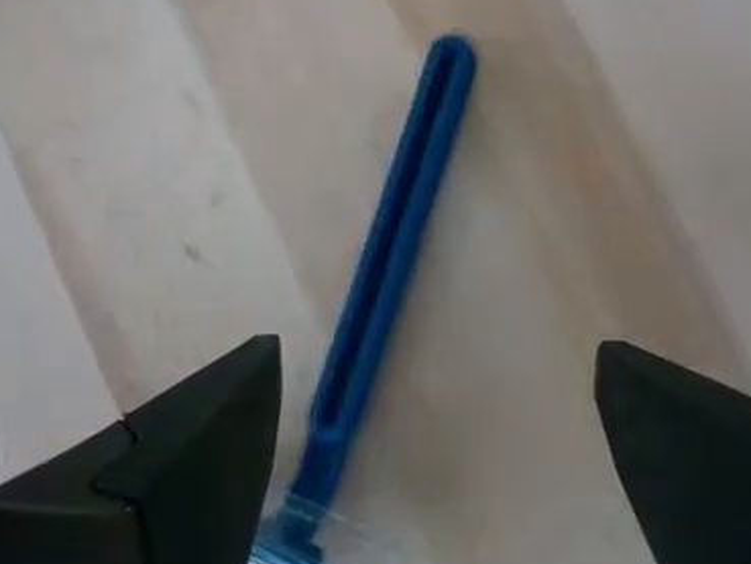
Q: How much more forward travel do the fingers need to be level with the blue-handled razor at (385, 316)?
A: Approx. 17 millimetres.
